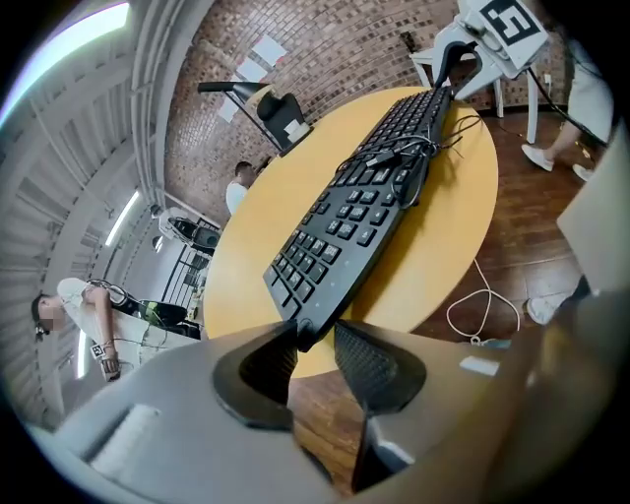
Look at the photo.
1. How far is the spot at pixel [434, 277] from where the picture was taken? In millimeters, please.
90 mm
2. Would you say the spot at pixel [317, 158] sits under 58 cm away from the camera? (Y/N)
Y
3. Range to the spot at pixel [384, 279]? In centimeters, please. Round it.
11 cm
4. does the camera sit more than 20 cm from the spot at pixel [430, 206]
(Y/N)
N
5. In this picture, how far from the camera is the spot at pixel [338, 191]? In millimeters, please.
145 mm
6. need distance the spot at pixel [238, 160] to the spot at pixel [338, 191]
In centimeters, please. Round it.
269 cm
